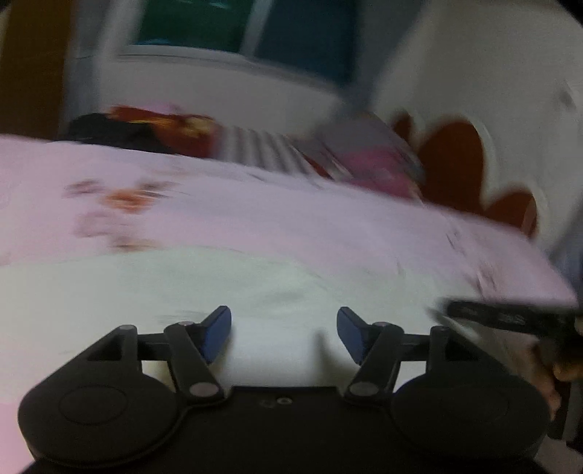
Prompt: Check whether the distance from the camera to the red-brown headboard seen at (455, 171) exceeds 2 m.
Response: nope

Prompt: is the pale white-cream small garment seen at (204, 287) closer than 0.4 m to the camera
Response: yep

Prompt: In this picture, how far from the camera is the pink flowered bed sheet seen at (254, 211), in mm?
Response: ~326 mm

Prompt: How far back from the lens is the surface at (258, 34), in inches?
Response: ~52.3 in

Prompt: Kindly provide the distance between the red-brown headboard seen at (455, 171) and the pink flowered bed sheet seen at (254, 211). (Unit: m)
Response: ~1.366 m

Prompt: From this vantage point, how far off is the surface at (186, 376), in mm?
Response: ~66 mm

